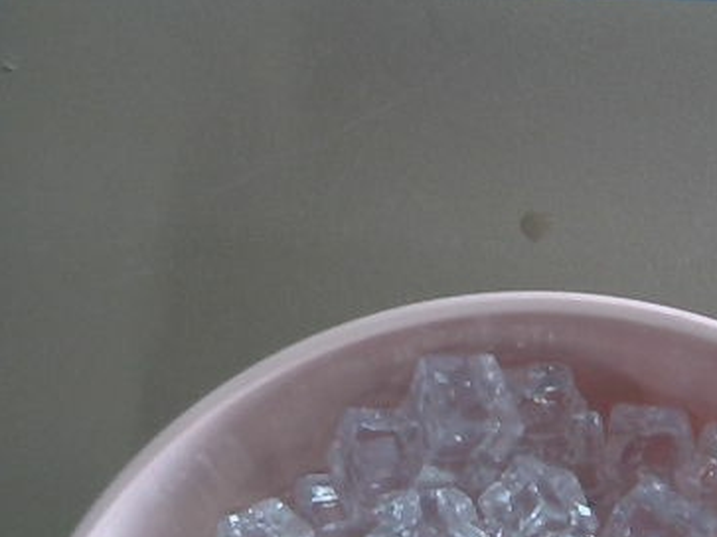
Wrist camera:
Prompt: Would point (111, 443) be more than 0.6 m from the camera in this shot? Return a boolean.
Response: False

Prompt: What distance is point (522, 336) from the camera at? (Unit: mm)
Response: Roughly 191 mm

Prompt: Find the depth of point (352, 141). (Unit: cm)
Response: Roughly 26.5 cm

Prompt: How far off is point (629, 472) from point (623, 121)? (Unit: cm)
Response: Roughly 9.9 cm

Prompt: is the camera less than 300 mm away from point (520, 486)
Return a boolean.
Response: True

